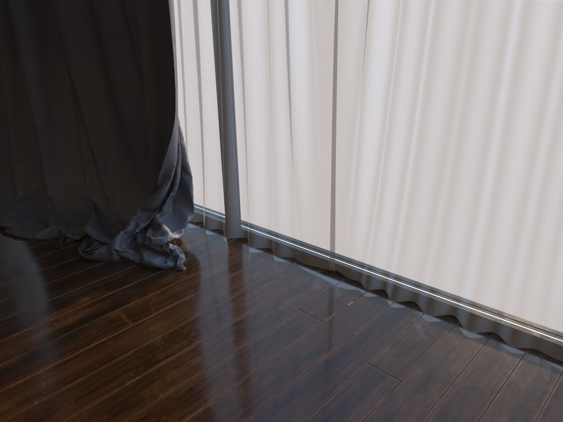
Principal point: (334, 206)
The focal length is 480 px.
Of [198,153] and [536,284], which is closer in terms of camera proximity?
[536,284]

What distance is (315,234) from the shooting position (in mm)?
2128

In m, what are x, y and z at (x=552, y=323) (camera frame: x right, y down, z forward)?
(0.74, 0.40, 1.64)

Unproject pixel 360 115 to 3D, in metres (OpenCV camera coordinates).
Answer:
(0.09, -0.33, 1.75)

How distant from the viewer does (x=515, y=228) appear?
163cm

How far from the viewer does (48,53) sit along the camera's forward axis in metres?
2.49

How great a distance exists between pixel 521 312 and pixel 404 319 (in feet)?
1.42

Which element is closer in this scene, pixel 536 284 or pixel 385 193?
pixel 536 284

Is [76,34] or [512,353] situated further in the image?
[76,34]

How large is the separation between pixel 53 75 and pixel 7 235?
2.80 feet

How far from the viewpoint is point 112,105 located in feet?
7.99

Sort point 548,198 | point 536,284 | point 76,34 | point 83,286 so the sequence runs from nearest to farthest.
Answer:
1. point 548,198
2. point 536,284
3. point 83,286
4. point 76,34

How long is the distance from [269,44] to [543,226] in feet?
4.00

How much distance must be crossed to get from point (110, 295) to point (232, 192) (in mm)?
703

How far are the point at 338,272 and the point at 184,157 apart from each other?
3.14 feet

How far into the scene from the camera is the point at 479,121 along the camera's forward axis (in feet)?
5.18

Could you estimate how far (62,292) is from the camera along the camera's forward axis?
1.99 metres

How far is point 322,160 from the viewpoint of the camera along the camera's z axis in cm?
197

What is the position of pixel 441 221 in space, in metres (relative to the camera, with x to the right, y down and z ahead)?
(0.38, 0.05, 1.74)

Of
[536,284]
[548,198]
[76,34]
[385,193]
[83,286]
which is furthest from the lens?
[76,34]

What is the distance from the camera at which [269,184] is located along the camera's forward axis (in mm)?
2223

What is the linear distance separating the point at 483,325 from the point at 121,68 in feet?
6.40

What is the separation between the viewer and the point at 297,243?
2.21 m
